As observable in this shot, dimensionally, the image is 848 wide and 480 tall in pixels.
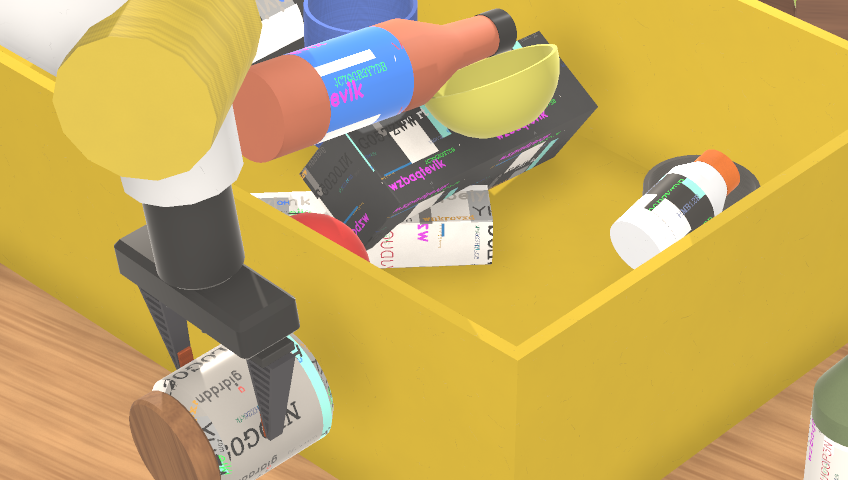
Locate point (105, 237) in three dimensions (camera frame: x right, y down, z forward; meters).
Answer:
(-0.204, -0.002, 1.771)

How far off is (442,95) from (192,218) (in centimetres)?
41.3

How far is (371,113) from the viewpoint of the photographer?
1.761m

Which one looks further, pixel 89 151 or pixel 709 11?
pixel 709 11

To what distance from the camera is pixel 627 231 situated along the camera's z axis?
1710 millimetres

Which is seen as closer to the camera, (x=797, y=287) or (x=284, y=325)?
(x=284, y=325)

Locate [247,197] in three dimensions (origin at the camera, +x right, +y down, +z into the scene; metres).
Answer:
(-0.105, -0.025, 1.647)

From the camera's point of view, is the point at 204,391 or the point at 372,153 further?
the point at 372,153

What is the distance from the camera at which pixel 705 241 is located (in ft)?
5.313

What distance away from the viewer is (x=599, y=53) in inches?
77.03

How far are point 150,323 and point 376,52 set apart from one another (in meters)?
0.227

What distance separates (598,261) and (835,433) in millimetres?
327

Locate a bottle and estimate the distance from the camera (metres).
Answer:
[358, 80], 1.744 metres

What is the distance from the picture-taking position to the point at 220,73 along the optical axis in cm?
142.4

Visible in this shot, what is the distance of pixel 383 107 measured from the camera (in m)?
1.767

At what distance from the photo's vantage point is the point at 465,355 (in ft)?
5.092

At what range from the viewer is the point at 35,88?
1.753m

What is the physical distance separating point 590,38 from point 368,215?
0.236 meters
